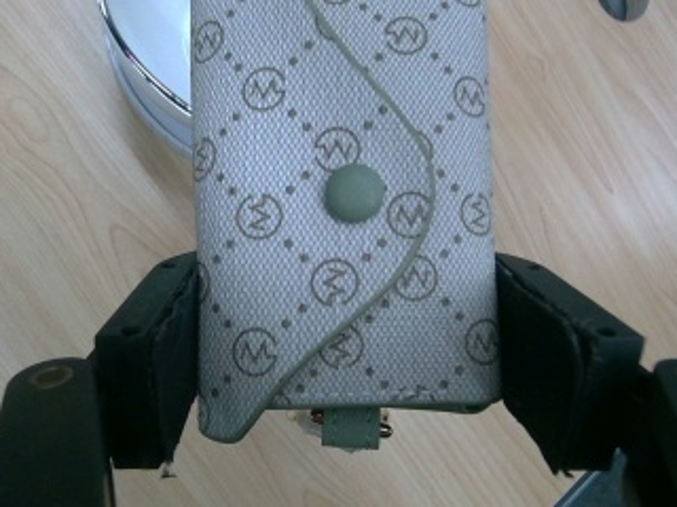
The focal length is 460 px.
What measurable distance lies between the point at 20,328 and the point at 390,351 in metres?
0.208

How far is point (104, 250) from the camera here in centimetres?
22.3

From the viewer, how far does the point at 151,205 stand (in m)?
0.231

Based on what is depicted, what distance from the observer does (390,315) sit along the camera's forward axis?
7.8 centimetres

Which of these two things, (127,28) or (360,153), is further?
(127,28)

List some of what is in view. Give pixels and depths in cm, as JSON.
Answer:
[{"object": "grey patterned pouch", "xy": [345, 212], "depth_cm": 7.6}]

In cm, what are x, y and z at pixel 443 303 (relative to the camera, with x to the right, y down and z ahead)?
(1.8, 0.8, 8.0)

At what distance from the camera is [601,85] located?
33.0cm

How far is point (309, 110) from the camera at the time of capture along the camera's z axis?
0.253 ft

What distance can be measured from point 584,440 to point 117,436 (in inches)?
2.70

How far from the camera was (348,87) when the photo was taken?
0.078 metres

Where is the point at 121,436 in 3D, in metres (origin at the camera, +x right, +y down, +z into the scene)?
(-0.032, 0.027, 0.065)

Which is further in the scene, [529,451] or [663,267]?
[663,267]

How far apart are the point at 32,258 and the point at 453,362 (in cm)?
21.4

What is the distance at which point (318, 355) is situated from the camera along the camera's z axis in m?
0.076

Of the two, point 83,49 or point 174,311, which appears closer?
point 174,311

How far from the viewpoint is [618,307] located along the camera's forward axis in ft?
1.063

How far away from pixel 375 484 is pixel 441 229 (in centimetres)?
22.7
